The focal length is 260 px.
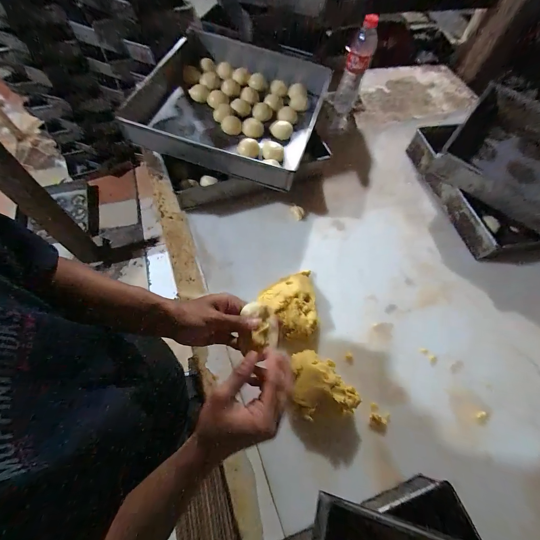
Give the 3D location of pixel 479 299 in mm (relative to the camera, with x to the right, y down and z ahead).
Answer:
(483, 70, 622)

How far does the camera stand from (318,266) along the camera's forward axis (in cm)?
63.7

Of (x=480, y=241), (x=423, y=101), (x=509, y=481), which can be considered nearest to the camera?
(x=509, y=481)

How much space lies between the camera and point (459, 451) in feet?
1.566

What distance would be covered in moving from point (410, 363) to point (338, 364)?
15.4 cm

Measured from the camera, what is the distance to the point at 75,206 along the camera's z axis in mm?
1744

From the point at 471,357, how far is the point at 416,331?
0.386 ft

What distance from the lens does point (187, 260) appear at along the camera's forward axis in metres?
0.599

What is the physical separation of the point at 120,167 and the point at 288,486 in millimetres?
2063

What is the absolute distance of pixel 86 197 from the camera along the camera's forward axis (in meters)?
1.791

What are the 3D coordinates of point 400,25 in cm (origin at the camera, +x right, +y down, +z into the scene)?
(87.8, -165.6, 191.2)

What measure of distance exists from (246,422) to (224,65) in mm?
893

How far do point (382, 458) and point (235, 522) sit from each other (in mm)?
279

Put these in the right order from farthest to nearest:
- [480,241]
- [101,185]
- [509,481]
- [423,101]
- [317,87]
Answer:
[101,185] → [423,101] → [317,87] → [480,241] → [509,481]

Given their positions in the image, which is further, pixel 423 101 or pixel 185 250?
pixel 423 101

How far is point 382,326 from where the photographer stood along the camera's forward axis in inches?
22.73

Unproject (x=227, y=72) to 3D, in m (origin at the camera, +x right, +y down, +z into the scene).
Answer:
(-0.125, -0.561, 0.776)

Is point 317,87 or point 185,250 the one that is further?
point 317,87

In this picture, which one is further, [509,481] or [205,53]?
[205,53]

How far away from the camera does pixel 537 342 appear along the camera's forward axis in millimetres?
597

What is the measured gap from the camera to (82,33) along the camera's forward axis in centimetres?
123.8

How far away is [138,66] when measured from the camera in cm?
127.3

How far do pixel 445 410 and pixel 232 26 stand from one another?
1196 mm
